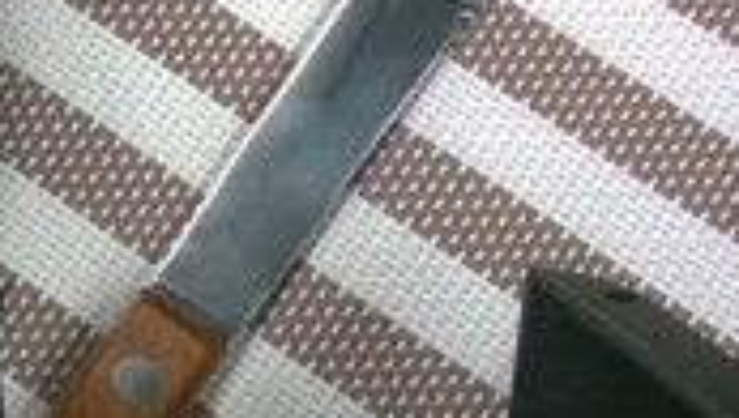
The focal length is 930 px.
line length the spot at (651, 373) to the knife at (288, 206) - 0.057 meters
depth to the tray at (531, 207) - no tray in this image
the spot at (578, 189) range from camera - 0.133 meters
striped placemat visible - yes
